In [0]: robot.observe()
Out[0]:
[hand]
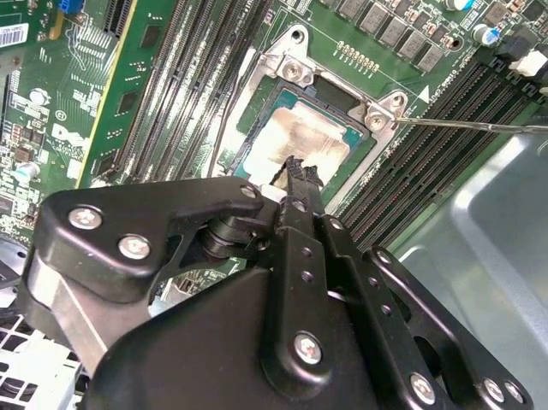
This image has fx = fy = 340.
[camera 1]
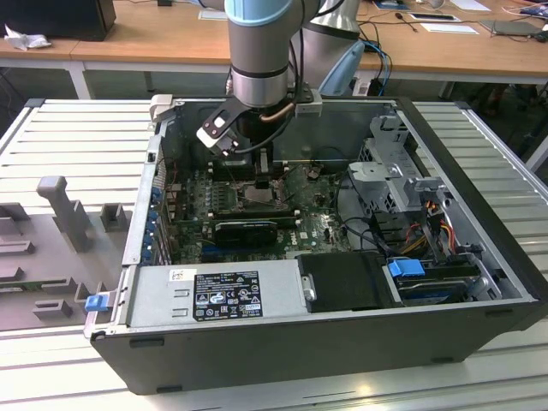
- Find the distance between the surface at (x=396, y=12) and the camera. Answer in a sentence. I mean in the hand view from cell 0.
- The surface at (x=396, y=12) appears at a camera distance of 138 mm.
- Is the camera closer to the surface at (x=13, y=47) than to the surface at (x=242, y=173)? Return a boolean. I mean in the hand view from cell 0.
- true
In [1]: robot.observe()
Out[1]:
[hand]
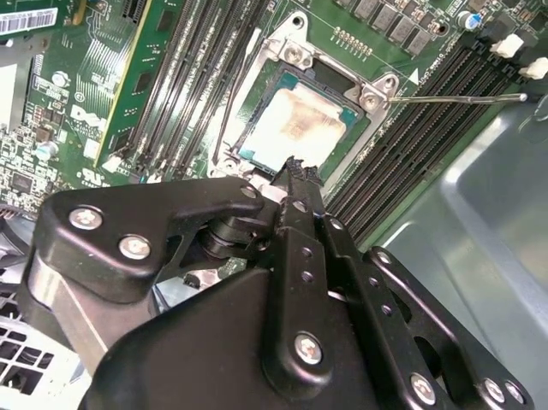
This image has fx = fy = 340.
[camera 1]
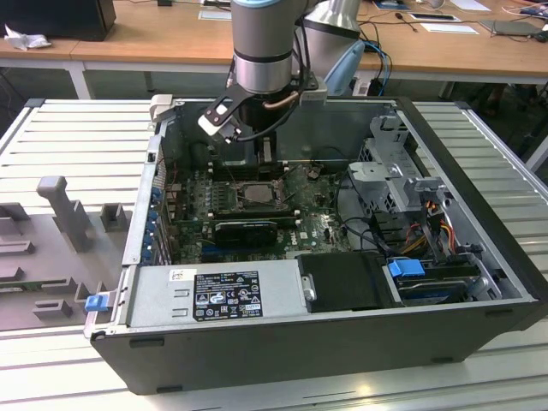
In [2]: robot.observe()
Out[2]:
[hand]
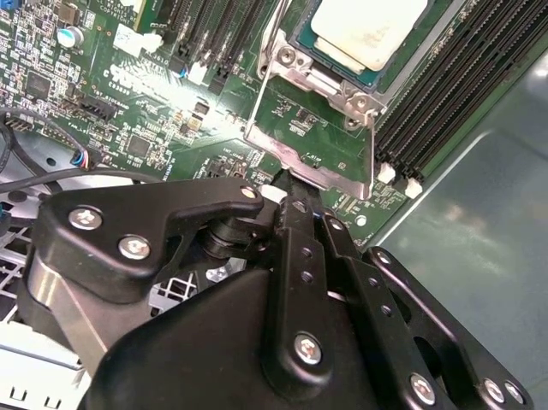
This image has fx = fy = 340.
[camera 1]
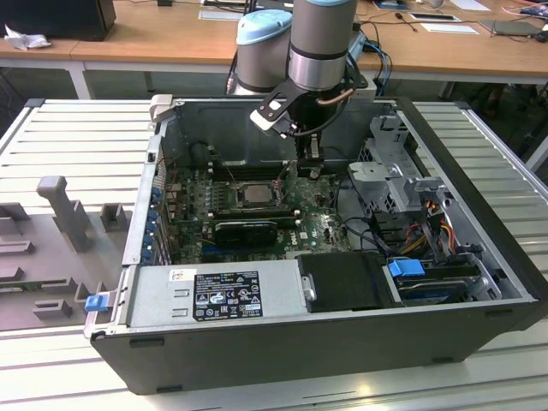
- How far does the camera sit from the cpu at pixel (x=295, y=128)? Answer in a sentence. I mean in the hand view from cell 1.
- Looking through the camera, the cpu at pixel (x=295, y=128) is about 180 mm away.
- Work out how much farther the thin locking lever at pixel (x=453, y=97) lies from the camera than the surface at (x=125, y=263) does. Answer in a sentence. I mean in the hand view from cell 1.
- The thin locking lever at pixel (x=453, y=97) sits deeper in the scene than the surface at (x=125, y=263), by 112 mm.
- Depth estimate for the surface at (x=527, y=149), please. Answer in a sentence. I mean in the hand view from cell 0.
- The surface at (x=527, y=149) sits 165 mm from the camera.
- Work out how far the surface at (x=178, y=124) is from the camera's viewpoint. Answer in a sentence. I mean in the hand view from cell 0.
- In camera coordinates, the surface at (x=178, y=124) has a depth of 166 mm.
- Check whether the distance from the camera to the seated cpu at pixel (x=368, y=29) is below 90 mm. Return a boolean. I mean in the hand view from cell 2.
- false
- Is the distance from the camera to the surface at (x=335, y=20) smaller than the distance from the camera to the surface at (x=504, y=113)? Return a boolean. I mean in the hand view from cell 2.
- true
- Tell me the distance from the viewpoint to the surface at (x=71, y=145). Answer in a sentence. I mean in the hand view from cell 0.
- Along the camera's viewing axis, the surface at (x=71, y=145) is 175 mm out.
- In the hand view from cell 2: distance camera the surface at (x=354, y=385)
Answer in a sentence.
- Along the camera's viewing axis, the surface at (x=354, y=385) is 67 mm out.
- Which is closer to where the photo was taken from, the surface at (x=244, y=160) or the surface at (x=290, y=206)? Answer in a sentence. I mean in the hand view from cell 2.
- The nearer to the camera, of the surface at (x=244, y=160) and the surface at (x=290, y=206), is the surface at (x=290, y=206).
